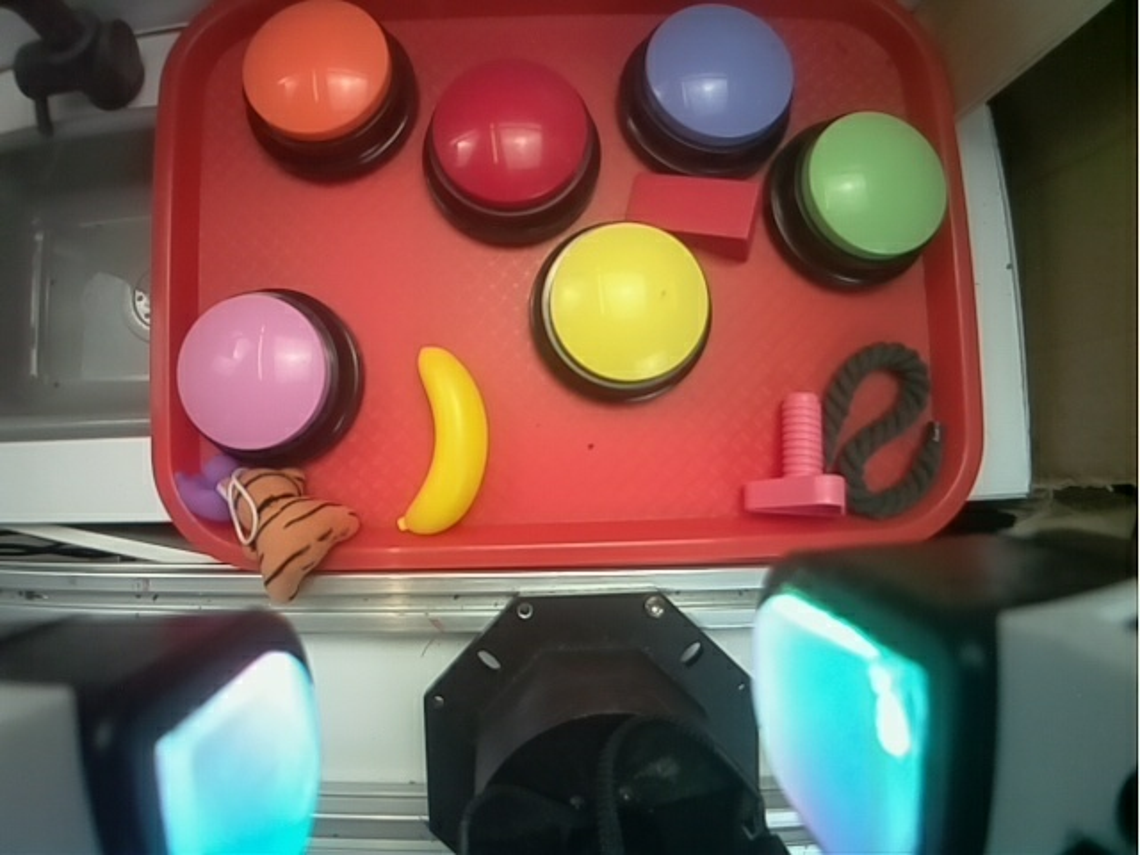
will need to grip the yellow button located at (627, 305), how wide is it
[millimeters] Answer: I'd estimate 80 millimeters.
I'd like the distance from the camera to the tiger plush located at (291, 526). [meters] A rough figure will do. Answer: Its depth is about 0.25 meters.
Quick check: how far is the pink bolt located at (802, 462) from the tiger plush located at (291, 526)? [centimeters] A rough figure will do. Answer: About 24 centimeters, straight-line.
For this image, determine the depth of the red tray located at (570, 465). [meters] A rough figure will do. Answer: Close to 0.29 meters.
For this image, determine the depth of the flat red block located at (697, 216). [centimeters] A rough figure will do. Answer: Somewhere near 28 centimeters.
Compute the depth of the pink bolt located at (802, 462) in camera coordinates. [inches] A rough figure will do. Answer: I'd estimate 11 inches.
